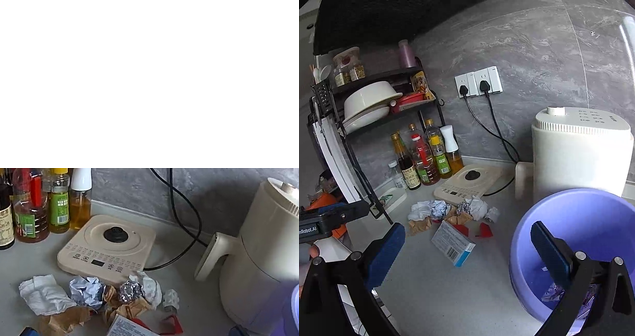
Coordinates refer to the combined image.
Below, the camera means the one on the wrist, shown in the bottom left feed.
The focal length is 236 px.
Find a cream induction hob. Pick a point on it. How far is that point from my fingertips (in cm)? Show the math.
Where the fingertips would meet: at (131, 324), depth: about 13.1 cm
Cream induction hob: at (108, 243), depth: about 51.7 cm
Ahead = object depth - fingertip depth = 51.7 - 13.1 = 38.6 cm
Right of the fingertips: about -5.3 cm
Down from the fingertips: about -7.8 cm
Straight-line distance = sqrt(ahead^2 + right^2 + down^2) = sqrt(38.6^2 + (-5.3)^2 + (-7.8)^2) = 39.7 cm
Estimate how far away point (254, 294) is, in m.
0.368
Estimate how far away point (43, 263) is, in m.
0.475
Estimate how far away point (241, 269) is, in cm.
39.1
